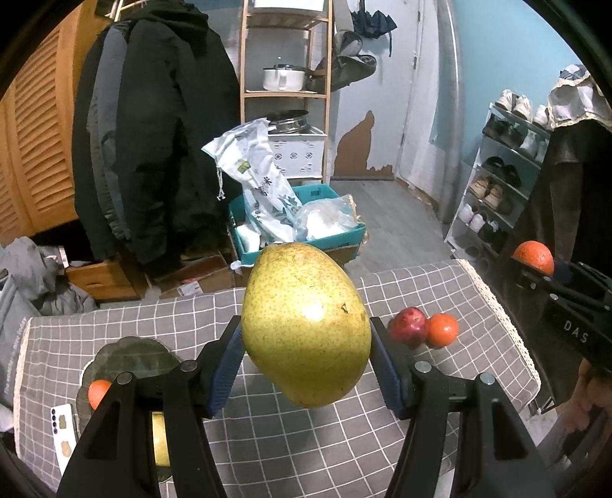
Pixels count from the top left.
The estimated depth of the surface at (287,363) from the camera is 8.3 centimeters.
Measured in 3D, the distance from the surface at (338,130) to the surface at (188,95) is 131.5 centimeters.
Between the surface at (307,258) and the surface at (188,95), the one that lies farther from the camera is the surface at (188,95).
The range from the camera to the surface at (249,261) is 56.5 centimeters.
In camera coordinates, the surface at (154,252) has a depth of 54.6 centimeters.
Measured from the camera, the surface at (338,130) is 150.5 centimeters away.
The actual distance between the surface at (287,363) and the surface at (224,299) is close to 34.9 centimeters.
